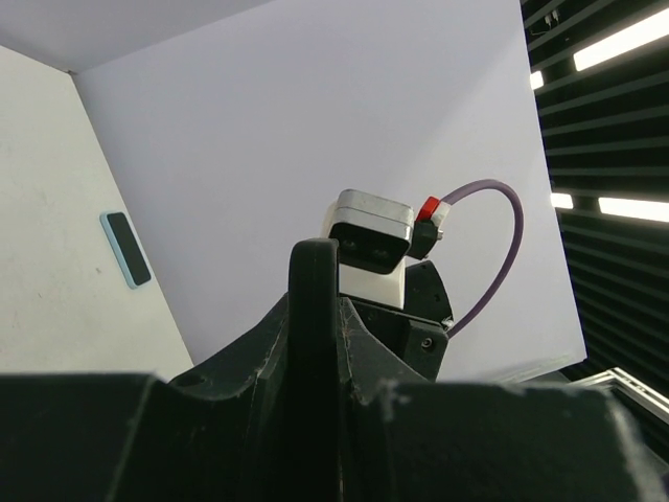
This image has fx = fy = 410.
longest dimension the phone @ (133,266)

0.146 m

